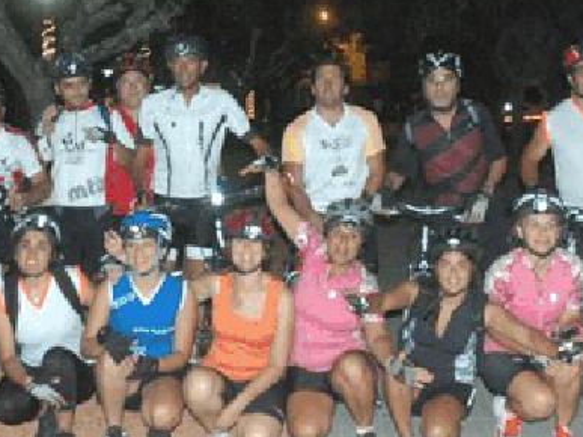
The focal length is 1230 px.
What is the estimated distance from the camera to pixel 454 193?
24.3 ft

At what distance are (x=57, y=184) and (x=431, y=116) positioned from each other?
246 centimetres

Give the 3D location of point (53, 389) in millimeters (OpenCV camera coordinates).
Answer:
(-1274, 916, 6630)

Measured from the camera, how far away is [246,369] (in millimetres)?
6755

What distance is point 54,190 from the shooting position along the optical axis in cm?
807

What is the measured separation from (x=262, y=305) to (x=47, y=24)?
1151 cm

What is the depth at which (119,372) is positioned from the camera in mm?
6508

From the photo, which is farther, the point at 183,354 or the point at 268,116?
the point at 268,116

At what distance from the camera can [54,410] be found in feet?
22.2

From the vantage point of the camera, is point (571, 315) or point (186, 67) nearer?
point (571, 315)

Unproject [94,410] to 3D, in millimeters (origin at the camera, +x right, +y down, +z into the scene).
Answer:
(-1237, 1205, 7765)

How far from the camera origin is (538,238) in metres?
6.59

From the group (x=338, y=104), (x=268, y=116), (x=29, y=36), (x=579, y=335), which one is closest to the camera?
(x=579, y=335)

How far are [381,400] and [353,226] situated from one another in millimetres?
1360

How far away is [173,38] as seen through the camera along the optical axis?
7.95 meters

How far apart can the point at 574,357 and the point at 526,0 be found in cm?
2962

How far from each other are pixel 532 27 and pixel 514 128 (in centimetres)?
3135

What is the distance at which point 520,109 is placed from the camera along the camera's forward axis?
20.1 m

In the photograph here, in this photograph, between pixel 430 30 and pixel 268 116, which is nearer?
pixel 430 30

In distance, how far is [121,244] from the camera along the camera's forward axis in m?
6.79

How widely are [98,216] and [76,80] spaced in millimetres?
892

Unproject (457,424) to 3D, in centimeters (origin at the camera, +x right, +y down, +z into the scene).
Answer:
(87, 108, 648)

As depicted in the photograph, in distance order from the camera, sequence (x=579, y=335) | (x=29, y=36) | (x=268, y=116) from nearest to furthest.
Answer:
(x=579, y=335) → (x=29, y=36) → (x=268, y=116)
